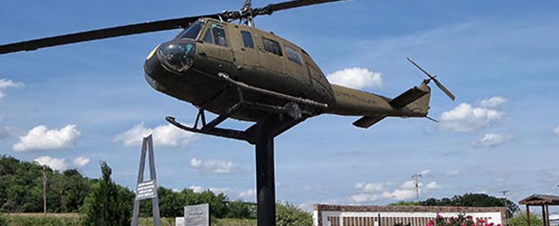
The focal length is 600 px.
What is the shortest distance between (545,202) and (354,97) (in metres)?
17.6

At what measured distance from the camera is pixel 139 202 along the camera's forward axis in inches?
550

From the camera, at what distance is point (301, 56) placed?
12.6 m

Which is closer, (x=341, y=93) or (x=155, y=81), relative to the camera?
(x=155, y=81)

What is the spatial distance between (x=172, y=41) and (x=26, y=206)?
60075 mm

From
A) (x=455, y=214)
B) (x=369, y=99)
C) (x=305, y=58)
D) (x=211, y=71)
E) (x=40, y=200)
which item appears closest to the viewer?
(x=211, y=71)

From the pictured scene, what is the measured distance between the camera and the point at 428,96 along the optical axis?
1722 centimetres

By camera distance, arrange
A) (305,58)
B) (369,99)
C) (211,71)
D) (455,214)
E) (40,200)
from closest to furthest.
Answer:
(211,71) < (305,58) < (369,99) < (455,214) < (40,200)

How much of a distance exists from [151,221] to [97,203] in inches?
946

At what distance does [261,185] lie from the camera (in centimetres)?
1251

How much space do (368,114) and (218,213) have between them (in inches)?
1952

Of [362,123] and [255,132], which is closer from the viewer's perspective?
[255,132]

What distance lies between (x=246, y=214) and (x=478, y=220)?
56.9 m

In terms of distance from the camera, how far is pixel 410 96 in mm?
15619

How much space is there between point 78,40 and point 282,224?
18437 millimetres

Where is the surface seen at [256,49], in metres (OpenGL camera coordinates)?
(-0.43, 1.21, -11.41)

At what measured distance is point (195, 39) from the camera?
419 inches

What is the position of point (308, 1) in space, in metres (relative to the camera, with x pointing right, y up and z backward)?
(0.54, 2.10, -11.39)

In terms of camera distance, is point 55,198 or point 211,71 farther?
point 55,198

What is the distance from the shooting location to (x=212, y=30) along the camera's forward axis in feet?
36.0

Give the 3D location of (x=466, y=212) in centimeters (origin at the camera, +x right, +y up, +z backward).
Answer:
(1027, -544, -3275)

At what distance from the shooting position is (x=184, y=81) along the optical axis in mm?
11025

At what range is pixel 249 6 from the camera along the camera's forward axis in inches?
475
